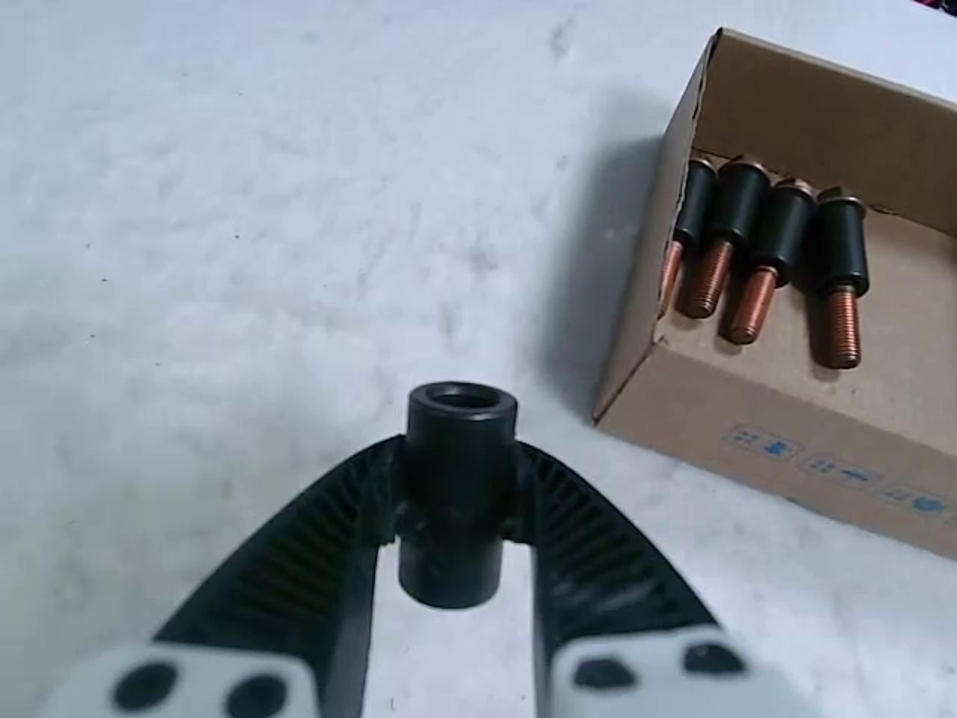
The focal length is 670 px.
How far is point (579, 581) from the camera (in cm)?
9.3
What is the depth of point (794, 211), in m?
0.243
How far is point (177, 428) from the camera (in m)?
0.195
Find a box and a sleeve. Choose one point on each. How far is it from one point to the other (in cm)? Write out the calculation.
Box: pixel (778, 427), depth ≈ 18.0 cm
Sleeve: pixel (461, 427), depth ≈ 12.1 cm
Offset across the image ≈ 8.2 cm
Depth offset = 18.0 − 12.1 = 5.9 cm
Straight-line distance = √(offset across the image² + depth offset²) = √(8.2² + 5.9²) = 10.1 cm
